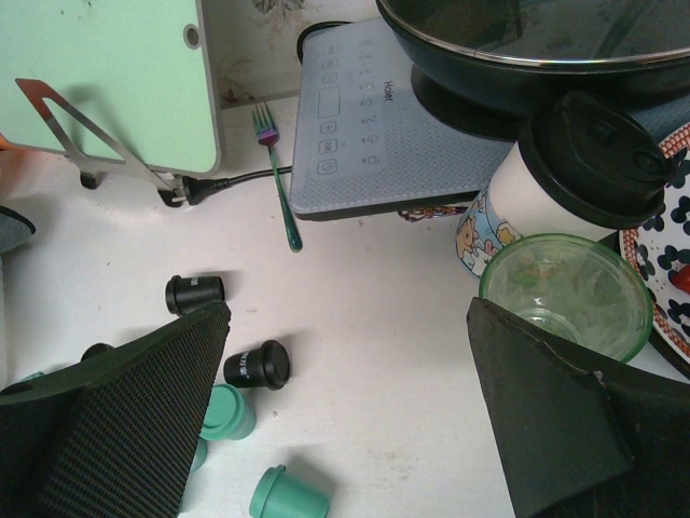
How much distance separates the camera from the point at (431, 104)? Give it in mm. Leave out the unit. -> 377
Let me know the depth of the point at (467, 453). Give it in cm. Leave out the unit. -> 27.1
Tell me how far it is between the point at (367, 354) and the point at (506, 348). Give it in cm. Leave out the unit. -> 21.5
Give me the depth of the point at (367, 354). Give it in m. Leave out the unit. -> 0.321
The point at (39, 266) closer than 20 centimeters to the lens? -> No.
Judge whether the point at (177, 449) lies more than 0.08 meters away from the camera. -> Yes.
